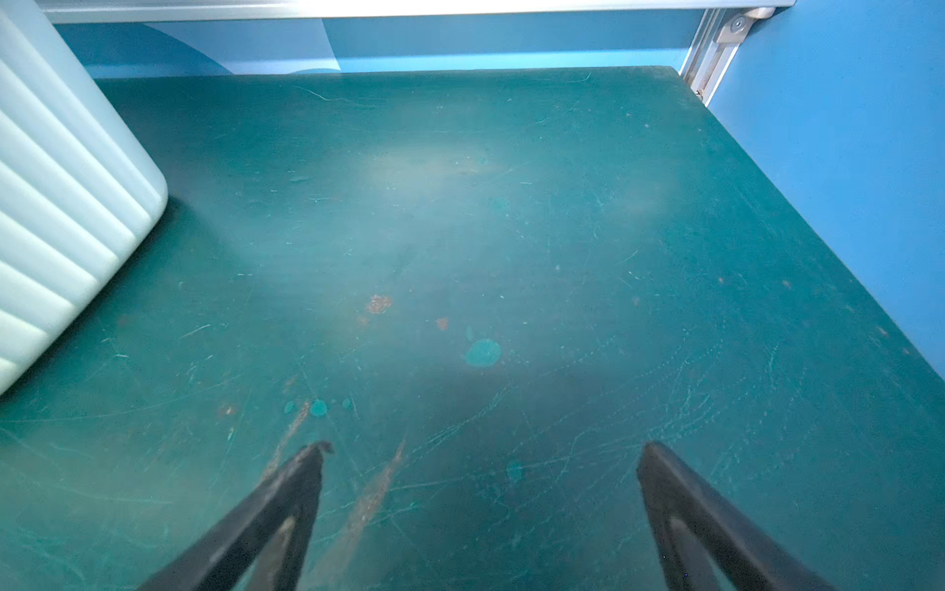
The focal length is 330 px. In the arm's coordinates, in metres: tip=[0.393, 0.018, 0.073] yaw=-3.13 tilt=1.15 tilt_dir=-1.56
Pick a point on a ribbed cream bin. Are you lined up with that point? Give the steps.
Ribbed cream bin: pixel (83, 185)
Where the gripper would land, going straight down: (470, 494)
Gap right in the image ≈ -0.213 m
Gap up in the image ≈ 0.132 m
Image right, in the arm's axes = (cos(yaw), sin(yaw)) = (cos(-3.13), sin(-3.13)) = (-1.000, -0.012)
Image up, in the arm's axes = (-sin(yaw), cos(yaw)) = (0.012, -1.000)
Move = gap right · image right + gap up · image up = -0.213 · (-1.000, -0.012) + 0.132 · (0.012, -1.000) = (0.215, -0.129) m
Target = tip + move = (0.393, 0.018) + (0.215, -0.129) = (0.608, -0.111) m
Length of the move = √(0.215² + (-0.129)²) = 0.251 m
Lined up (within 0.02 m)? 0.251 ≥ 0.02, so no
